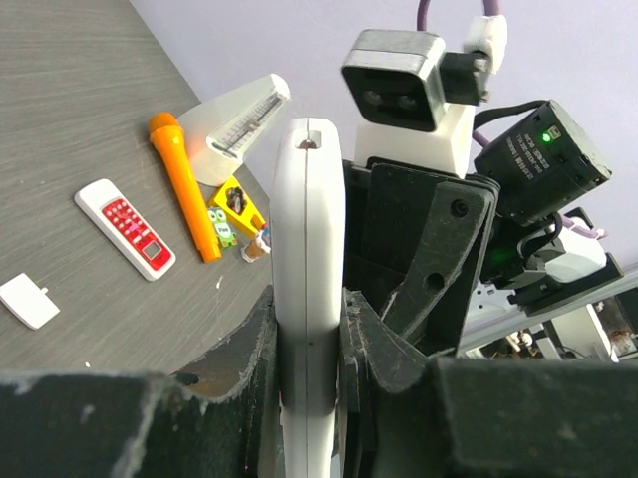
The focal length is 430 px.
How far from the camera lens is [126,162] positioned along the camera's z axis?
0.59 metres

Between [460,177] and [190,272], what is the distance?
47.3 centimetres

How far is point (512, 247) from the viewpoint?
0.987ft

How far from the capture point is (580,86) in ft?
2.33

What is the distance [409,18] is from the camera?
2.404 feet

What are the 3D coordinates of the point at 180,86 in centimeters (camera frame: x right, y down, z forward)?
(-25.6, -28.4, 79.9)

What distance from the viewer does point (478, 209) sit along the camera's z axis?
177 millimetres

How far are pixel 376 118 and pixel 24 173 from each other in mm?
422

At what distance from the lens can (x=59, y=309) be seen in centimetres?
42.0

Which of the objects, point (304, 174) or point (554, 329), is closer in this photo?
point (304, 174)

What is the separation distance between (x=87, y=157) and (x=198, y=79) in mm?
381

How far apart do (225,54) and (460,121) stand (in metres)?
0.74

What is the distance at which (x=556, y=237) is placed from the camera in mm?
319

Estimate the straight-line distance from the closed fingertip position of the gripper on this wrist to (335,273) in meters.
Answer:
0.05

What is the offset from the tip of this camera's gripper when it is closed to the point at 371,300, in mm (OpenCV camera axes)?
(29, 14, 81)

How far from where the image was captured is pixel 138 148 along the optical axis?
0.62 metres

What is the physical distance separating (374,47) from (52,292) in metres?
0.40

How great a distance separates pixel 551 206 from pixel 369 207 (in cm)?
11.2

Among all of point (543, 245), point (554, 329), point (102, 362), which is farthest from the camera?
point (554, 329)

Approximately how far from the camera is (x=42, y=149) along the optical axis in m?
0.49

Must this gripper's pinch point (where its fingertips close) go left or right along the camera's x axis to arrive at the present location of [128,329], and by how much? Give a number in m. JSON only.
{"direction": "left", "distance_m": 0.208}

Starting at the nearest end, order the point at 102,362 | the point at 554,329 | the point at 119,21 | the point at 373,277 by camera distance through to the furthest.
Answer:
the point at 373,277 → the point at 102,362 → the point at 119,21 → the point at 554,329

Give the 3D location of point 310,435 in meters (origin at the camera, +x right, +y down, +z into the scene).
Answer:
(-0.002, 0.054, 0.117)

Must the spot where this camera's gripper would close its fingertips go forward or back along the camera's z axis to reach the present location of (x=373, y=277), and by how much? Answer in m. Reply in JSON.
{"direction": "forward", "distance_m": 0.077}

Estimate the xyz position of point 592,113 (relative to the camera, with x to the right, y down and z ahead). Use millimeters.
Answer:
(465, -214, 720)

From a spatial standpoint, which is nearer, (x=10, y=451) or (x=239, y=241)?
(x=10, y=451)

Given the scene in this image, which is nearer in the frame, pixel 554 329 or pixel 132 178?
pixel 132 178
